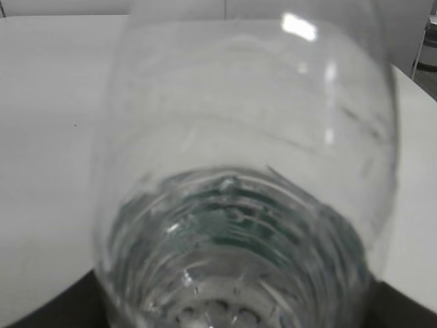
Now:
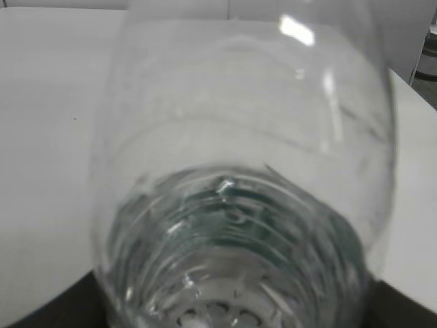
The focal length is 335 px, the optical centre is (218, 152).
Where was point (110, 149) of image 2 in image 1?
[113, 154]
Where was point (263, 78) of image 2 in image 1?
[263, 77]
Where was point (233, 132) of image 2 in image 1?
[235, 132]
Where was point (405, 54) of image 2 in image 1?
[406, 46]
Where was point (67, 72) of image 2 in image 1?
[68, 78]
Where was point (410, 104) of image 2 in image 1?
[412, 97]
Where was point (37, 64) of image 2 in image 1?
[38, 72]
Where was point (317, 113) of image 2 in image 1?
[317, 109]
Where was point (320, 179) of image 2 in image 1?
[323, 175]
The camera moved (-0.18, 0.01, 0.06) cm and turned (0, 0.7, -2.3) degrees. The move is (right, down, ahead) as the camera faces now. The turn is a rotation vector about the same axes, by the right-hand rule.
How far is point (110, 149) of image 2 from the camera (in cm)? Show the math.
Match in image 1: (113, 154)
Lens distortion: small
Without the rotation = (113, 154) rotated by (0, -0.7, 2.3) degrees = (108, 150)
Disparity in x = 108 - 110 = -2 px, too small to triangulate
Depth by eye ~ 25.4 cm
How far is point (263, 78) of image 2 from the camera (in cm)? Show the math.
Match in image 1: (263, 77)
Lens distortion: small
Without the rotation = (263, 77) rotated by (0, -0.7, 2.3) degrees = (262, 79)
Disparity in x = 262 - 263 = -1 px, too small to triangulate
Depth by eye ~ 36.5 cm
